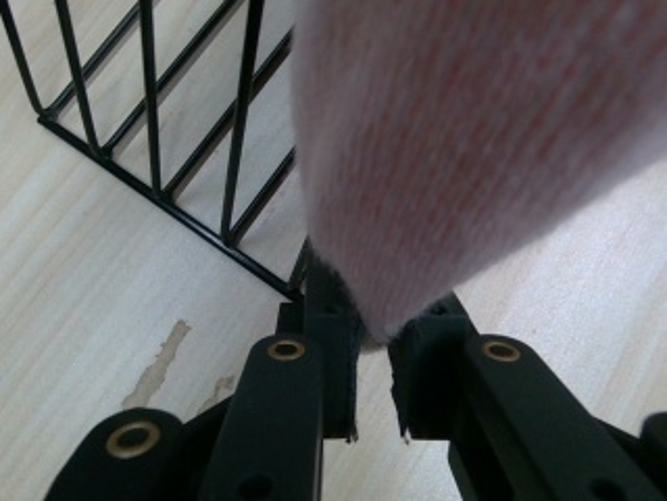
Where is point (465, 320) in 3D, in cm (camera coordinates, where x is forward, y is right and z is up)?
(8.2, 2.4, -1.3)

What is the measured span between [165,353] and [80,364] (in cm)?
3.3

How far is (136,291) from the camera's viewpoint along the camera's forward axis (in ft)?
0.579

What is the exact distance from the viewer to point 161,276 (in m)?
0.177

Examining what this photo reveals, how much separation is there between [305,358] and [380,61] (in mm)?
46

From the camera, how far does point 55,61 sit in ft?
0.640

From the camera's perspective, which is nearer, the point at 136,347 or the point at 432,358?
the point at 432,358

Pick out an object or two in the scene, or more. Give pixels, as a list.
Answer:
- cloth [509,134]

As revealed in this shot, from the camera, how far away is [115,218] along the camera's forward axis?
0.596ft

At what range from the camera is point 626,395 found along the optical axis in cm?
17.1

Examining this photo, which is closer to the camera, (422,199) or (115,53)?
(422,199)

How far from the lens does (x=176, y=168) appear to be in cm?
18.6

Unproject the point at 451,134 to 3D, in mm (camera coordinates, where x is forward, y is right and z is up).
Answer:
(60, 16, 15)

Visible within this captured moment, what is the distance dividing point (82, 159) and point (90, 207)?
2.1cm

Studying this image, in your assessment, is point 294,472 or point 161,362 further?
point 161,362

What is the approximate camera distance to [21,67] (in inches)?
6.69

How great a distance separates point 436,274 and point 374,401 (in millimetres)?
109

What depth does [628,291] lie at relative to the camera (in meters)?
0.178
